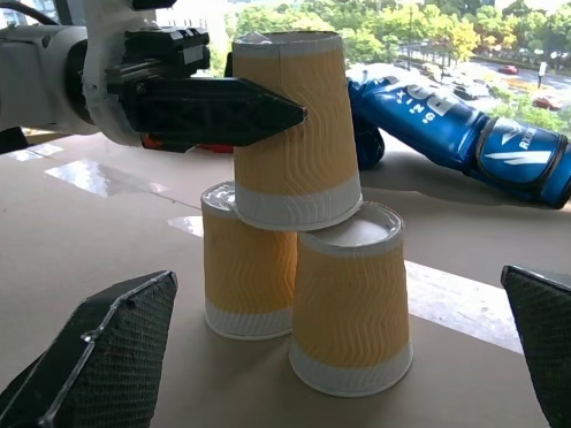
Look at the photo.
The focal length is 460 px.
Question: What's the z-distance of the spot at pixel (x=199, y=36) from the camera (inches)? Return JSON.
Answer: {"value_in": 10.2}

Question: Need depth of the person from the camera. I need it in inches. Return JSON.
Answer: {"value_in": null}

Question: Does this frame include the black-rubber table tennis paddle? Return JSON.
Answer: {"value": false}

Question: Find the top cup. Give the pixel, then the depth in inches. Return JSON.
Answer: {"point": [296, 129], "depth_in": 8.3}

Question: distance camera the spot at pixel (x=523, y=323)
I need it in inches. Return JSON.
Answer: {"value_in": 3.6}

